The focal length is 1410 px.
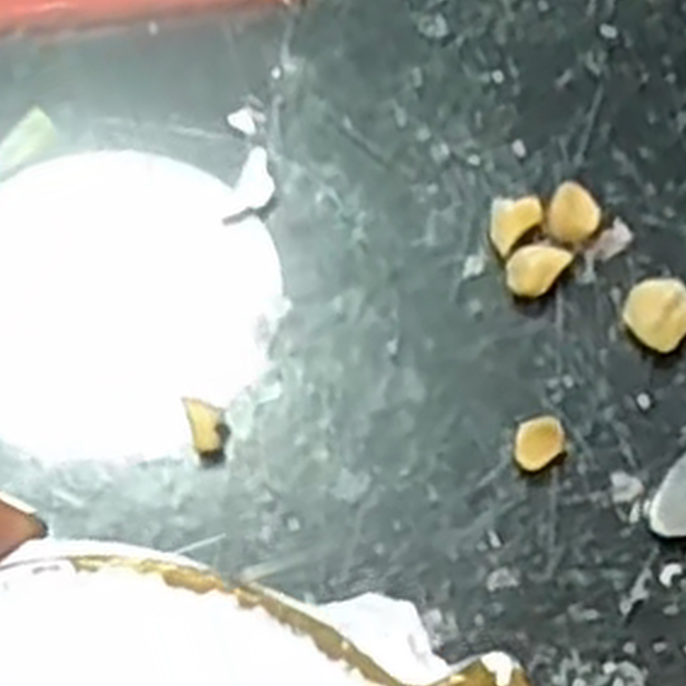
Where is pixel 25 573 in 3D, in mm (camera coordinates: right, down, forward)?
(-42, 30, 183)

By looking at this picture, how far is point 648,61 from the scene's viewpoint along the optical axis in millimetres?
240

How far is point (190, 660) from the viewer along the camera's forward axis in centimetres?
18.0

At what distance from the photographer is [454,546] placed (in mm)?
219

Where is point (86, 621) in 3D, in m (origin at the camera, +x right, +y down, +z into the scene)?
(-0.033, 0.036, 0.181)

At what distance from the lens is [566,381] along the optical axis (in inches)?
8.92

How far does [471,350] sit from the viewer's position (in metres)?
0.227

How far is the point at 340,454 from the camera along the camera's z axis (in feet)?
0.726

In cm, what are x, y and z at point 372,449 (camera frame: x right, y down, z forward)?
(0.4, 1.7, 22.2)

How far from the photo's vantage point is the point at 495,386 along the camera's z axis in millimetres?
226

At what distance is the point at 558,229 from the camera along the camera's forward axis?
228 mm

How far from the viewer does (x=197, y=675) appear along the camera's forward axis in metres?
0.180
